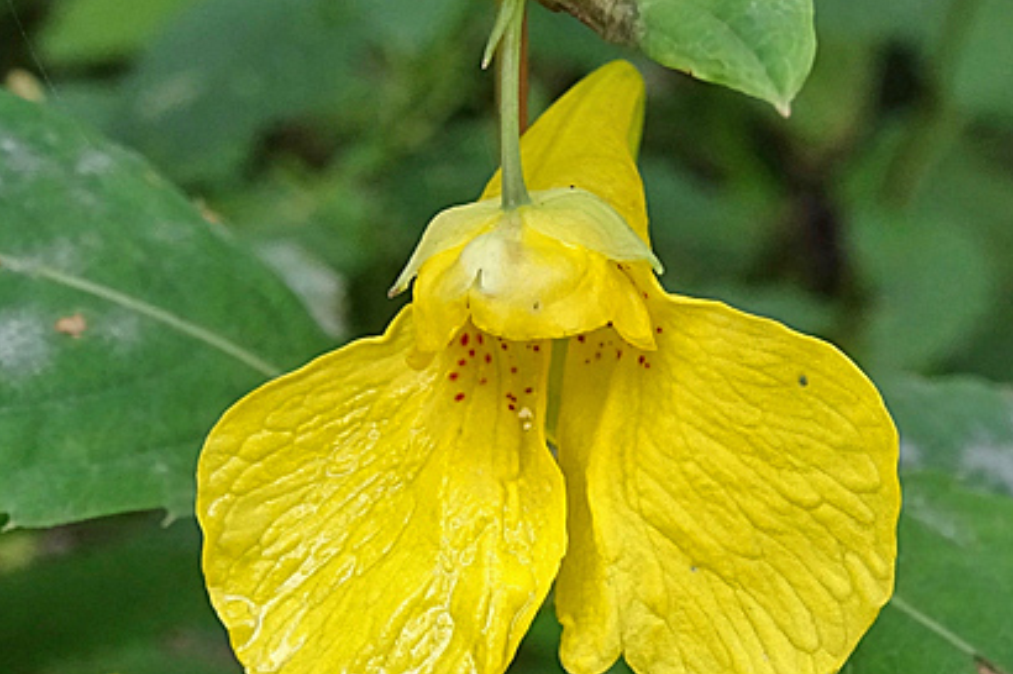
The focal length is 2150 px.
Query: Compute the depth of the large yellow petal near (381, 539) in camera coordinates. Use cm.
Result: 9.7 cm
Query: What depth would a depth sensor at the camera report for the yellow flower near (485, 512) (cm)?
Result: 9.7 cm
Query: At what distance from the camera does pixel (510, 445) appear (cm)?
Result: 9.9 cm
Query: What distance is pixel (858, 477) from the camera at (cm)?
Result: 9.2 cm
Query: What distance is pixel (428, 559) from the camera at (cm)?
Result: 9.7 cm
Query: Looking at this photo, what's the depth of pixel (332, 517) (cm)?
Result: 9.7 cm
